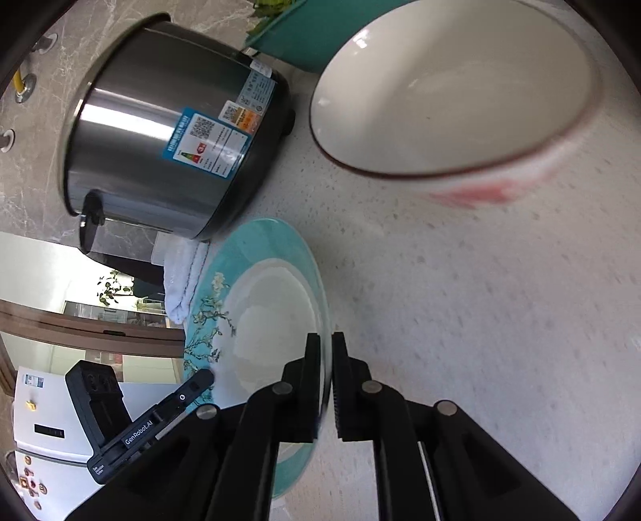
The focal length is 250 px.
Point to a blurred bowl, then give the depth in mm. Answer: (453,91), 95 mm
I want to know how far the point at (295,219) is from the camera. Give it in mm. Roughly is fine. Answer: Estimated at 174 mm.
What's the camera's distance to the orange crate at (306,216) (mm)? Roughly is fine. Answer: I can't see the orange crate here.
